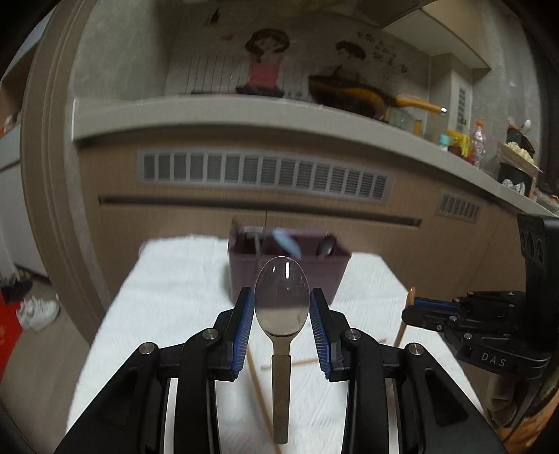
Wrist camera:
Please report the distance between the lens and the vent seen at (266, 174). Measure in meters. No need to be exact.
0.43
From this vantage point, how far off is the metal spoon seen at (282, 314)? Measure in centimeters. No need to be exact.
11
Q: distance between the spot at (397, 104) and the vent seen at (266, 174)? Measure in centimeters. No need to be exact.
54
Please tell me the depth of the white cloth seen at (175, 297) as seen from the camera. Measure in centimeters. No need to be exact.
33
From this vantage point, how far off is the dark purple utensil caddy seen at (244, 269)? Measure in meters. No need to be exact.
0.30
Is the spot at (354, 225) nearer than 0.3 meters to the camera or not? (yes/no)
No
